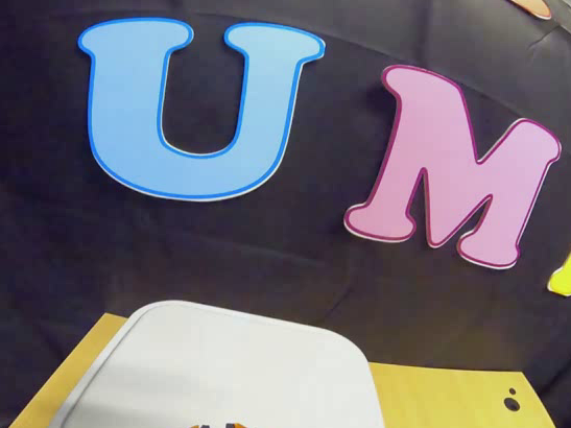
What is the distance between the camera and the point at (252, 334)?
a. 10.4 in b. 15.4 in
a. 10.4 in
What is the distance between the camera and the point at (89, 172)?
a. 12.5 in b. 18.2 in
b. 18.2 in
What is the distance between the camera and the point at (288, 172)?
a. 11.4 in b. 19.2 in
b. 19.2 in
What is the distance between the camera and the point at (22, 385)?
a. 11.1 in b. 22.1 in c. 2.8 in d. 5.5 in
b. 22.1 in
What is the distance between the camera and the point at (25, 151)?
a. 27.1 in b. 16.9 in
b. 16.9 in
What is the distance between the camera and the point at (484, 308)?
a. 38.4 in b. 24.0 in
b. 24.0 in
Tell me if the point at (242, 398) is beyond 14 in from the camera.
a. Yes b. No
b. No
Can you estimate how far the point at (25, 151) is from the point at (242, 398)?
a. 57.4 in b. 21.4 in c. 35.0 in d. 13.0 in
b. 21.4 in
